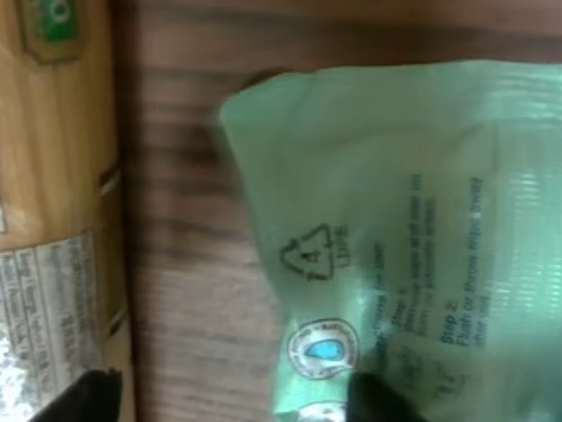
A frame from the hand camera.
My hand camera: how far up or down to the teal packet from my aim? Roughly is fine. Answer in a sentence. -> In the gripper's frame, the teal packet sits relative to its pointing line, up or down, at 0.04m up.
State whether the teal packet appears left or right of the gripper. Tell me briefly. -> The teal packet lies to the gripper's right.
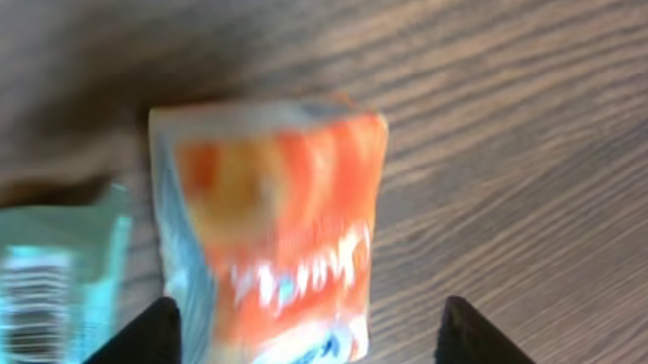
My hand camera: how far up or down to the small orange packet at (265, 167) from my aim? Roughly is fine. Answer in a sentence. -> In the gripper's frame, the small orange packet sits relative to its pointing line, up or down, at 0.02m up.
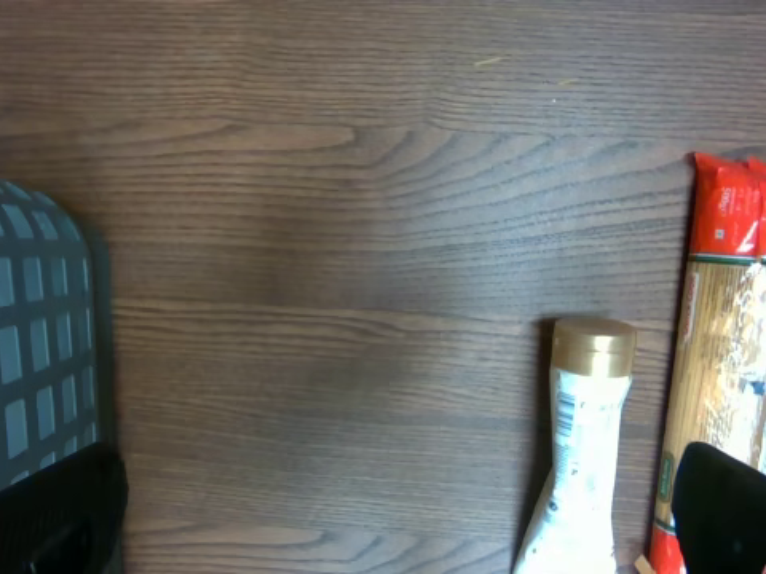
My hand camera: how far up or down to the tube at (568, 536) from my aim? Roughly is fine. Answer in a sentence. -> In the gripper's frame, the tube at (568, 536) sits relative to its pointing line, up or down, at 0.21m down.
